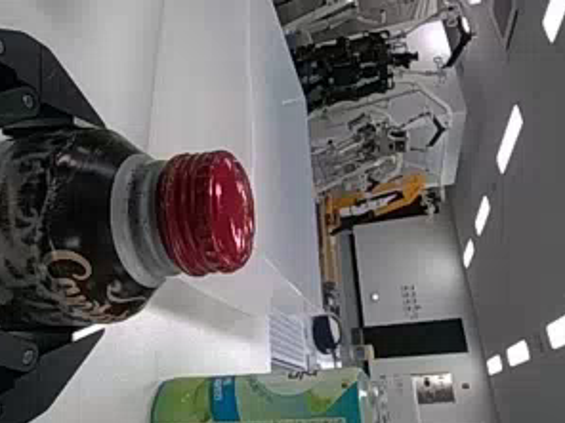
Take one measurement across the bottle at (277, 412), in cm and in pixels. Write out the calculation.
True size ≈ 15.9 cm
Edge pixels: (151, 412), (386, 412)
Size in the image = 386 - 151 = 235 px
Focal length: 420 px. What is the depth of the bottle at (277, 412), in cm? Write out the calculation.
Depth = focal length * true size / size in the image = 420 * 15.9 / 235 = 28.4 cm
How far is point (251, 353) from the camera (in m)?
0.508
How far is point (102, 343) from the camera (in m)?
0.252
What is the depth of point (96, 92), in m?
0.284
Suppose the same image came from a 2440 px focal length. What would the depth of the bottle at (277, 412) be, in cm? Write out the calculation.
Depth = focal length * true size / size in the image = 2440 * 15.9 / 235 = 165.1 cm
